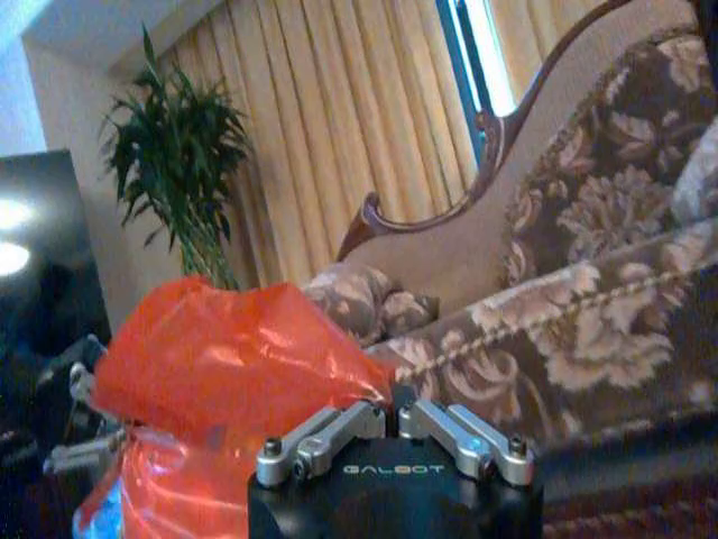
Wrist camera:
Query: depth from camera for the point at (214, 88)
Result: 6.7 feet.
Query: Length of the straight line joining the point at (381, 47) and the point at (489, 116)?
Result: 3.0 feet.
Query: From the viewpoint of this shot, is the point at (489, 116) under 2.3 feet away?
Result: No.
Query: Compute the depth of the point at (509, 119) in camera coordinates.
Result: 5.3 feet.
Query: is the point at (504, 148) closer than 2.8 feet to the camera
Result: No.
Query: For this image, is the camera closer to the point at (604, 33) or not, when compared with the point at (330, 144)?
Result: Yes.
